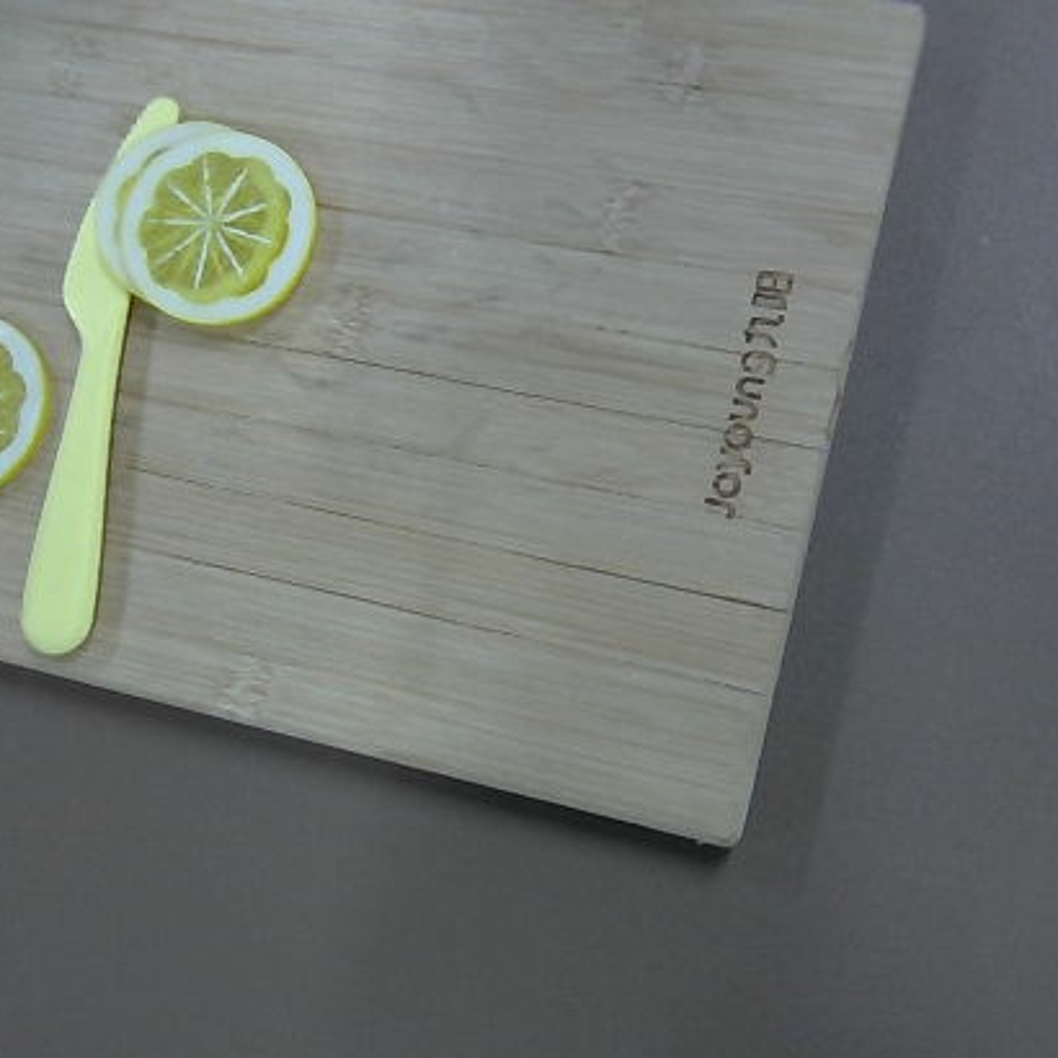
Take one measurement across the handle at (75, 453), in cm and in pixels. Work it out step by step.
Actual size: about 9.6 cm
Edge pixels: (53, 654), (89, 336)
Apparent size = sqrt((89 - 53)^2 + (654 - 336)^2) = 320 px
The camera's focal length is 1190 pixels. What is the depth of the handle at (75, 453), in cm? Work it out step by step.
Depth = focal length * actual size / apparent size = 1190 * 9.6 / 320 = 35.7 cm
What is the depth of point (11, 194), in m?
0.38
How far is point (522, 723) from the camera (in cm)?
32.4
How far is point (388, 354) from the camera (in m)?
0.34
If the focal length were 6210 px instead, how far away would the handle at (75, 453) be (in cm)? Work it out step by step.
Depth = focal length * actual size / apparent size = 6210 * 9.6 / 320 = 186.3 cm
